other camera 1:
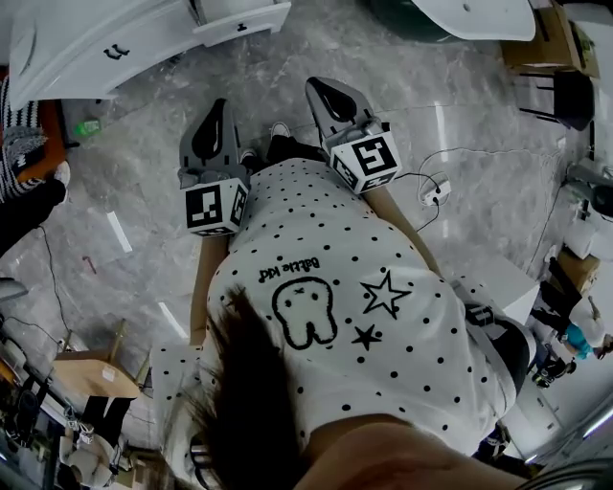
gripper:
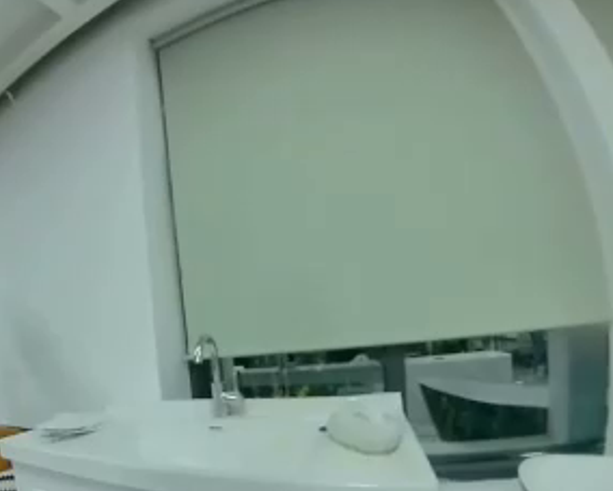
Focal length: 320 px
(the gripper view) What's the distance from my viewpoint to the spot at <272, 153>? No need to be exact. 106 centimeters.
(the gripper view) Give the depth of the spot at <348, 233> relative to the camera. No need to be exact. 101 centimeters.
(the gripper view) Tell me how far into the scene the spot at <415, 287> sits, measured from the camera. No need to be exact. 98 centimeters.
